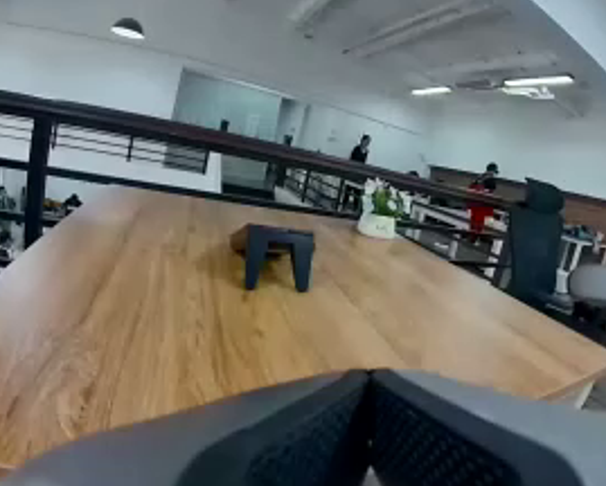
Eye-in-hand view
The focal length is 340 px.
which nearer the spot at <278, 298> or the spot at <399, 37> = spot at <278, 298>
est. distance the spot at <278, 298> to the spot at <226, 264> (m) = 0.151
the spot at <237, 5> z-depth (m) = 5.011
